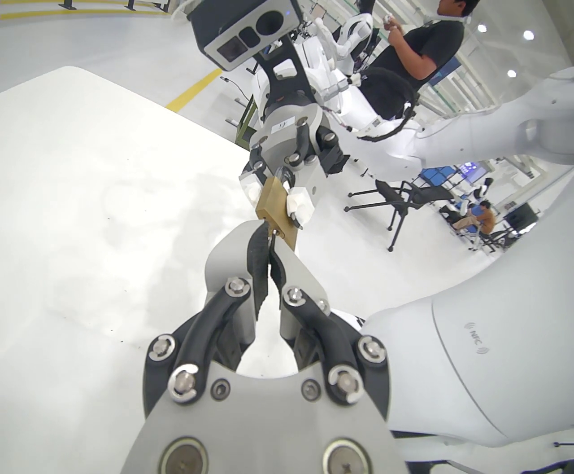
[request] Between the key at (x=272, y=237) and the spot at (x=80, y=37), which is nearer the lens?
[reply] The key at (x=272, y=237)
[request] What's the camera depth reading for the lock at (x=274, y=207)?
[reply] 0.134m
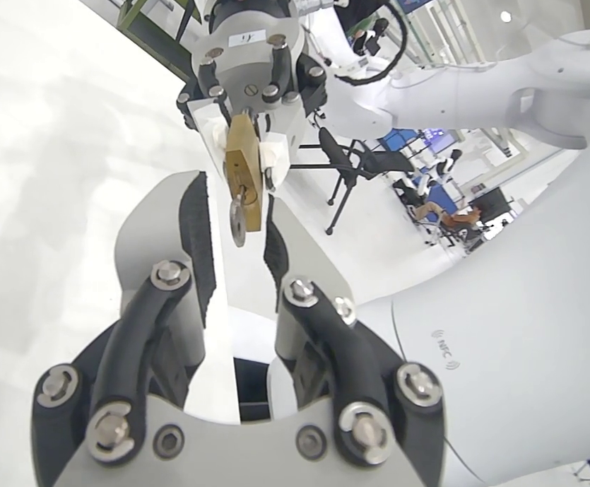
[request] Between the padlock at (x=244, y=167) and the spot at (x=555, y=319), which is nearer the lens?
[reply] The padlock at (x=244, y=167)
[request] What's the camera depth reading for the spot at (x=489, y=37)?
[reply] 5.094m
